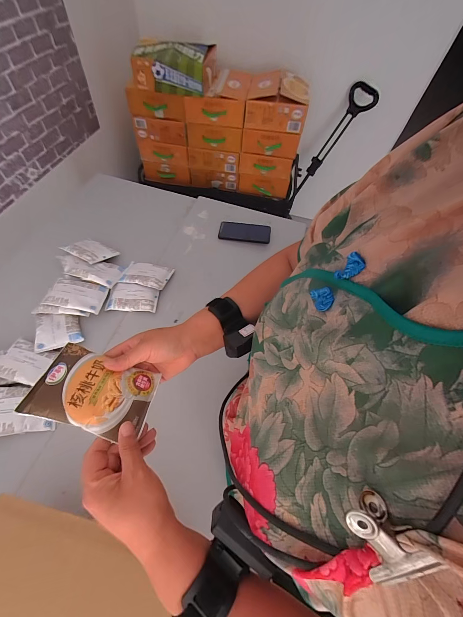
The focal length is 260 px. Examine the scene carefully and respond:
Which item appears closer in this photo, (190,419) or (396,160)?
(396,160)

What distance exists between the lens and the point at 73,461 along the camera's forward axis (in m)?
0.483

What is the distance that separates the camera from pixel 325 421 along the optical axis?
0.199 metres

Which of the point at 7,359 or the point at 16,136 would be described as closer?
the point at 7,359

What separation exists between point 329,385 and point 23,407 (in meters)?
0.306

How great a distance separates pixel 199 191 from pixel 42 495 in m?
1.432

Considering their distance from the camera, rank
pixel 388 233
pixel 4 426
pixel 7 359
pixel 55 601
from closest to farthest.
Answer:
pixel 388 233
pixel 55 601
pixel 4 426
pixel 7 359

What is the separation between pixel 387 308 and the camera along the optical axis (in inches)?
7.01

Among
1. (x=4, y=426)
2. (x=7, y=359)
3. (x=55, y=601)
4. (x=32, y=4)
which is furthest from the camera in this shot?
(x=32, y=4)

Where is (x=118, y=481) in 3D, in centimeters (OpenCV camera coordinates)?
(-11.1, 17.0, 24.8)

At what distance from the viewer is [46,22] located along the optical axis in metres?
0.964

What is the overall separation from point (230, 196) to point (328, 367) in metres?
1.470

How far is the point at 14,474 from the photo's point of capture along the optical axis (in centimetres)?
46.2

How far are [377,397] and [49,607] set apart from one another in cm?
46.3

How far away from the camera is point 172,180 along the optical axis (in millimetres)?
1530

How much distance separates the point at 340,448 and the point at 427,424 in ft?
0.187

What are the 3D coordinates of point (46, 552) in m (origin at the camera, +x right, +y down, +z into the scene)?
(-0.248, 0.327, 0.329)

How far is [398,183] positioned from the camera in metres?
0.221

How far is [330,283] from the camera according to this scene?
0.780 feet

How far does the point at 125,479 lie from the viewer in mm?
247

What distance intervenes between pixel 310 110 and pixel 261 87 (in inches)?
13.22

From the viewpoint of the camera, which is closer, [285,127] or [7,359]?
[7,359]

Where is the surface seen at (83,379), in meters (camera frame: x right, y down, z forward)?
(-0.176, 0.084, 0.300)
